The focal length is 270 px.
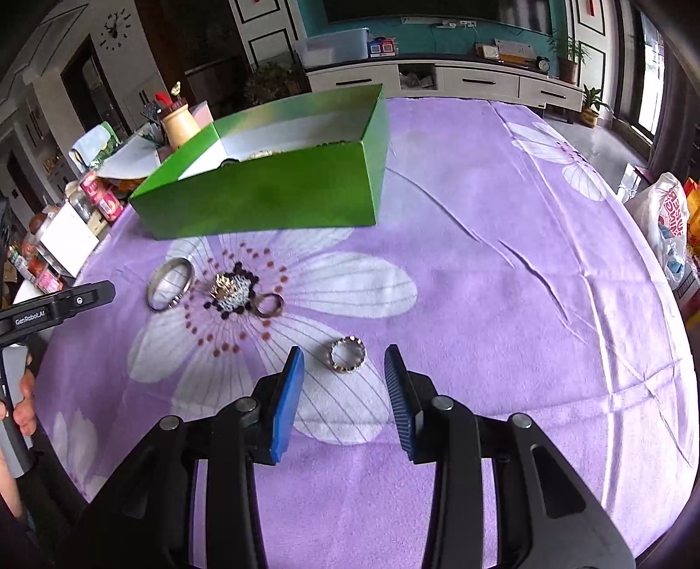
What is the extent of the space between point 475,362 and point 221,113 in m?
3.625

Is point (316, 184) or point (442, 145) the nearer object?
point (316, 184)

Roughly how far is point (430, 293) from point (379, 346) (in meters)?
0.049

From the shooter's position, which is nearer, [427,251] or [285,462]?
[285,462]

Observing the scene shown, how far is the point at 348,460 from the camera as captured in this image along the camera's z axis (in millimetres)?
117

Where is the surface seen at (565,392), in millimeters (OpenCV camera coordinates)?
(127, 62, 107)

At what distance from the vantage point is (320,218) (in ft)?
0.713

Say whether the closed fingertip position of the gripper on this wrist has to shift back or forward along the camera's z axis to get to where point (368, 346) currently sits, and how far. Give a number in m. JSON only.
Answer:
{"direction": "forward", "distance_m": 0.026}

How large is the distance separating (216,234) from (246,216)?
55 mm

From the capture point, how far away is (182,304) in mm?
207

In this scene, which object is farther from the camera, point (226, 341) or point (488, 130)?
point (488, 130)

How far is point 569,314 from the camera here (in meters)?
0.133

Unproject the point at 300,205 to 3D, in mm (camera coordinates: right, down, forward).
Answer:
(-36, -64, 207)

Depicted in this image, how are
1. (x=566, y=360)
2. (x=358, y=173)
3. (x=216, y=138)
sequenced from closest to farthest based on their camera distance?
(x=566, y=360)
(x=358, y=173)
(x=216, y=138)

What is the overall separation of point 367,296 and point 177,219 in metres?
0.221

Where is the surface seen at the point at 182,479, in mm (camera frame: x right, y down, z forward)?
(-42, 51, 46)

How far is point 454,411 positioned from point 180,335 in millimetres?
203

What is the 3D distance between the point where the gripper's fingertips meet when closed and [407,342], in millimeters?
41

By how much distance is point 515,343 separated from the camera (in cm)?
13.4

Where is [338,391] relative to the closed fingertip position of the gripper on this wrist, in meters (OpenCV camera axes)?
(-0.005, 0.023, 0.013)

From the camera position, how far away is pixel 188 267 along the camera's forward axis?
0.237m

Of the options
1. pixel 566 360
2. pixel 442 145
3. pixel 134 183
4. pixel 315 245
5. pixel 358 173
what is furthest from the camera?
pixel 134 183

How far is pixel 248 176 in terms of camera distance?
0.618 ft

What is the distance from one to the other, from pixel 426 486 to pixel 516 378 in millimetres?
75

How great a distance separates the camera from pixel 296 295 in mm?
189

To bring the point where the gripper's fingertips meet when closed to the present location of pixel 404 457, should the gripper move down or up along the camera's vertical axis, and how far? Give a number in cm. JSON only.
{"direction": "down", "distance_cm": 5.0}

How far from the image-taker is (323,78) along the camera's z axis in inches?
55.20
